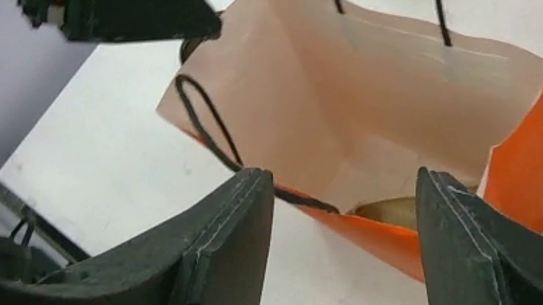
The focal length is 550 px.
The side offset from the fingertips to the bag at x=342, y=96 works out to 0.1cm right.
